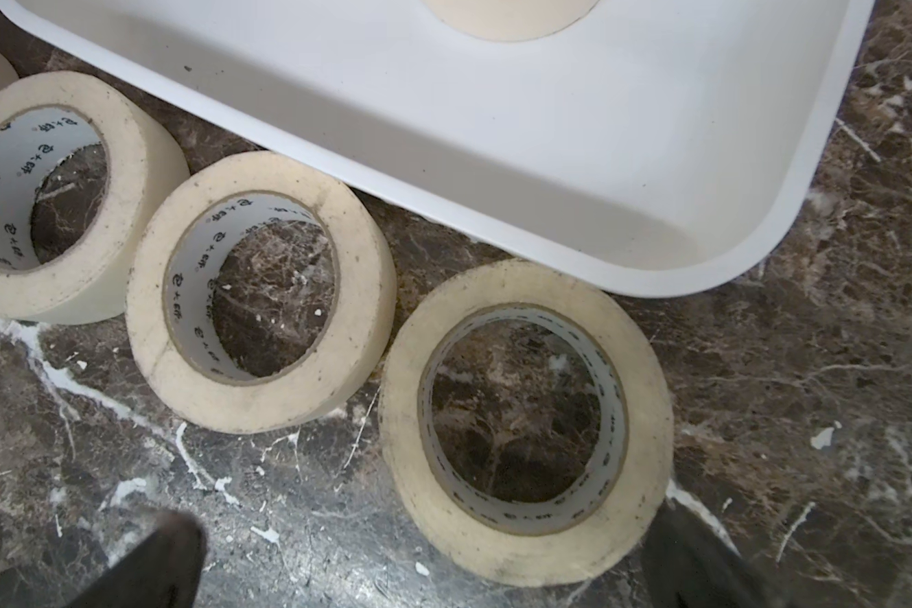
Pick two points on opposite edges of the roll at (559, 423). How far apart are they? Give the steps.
Actual size ≈ 11.0 cm
Opposite edges: (380, 423), (672, 423)
Apparent size = 672 − 380 = 292 px
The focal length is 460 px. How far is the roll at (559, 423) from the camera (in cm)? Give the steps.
Depth = focal length × actual size / apparent size = 460 × 11.0 / 292 = 17.3 cm
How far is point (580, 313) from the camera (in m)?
0.18
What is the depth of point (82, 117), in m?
0.23
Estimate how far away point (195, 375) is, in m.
0.20
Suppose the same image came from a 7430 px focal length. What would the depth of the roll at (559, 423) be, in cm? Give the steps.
Depth = focal length × actual size / apparent size = 7430 × 11.0 / 292 = 279.9 cm
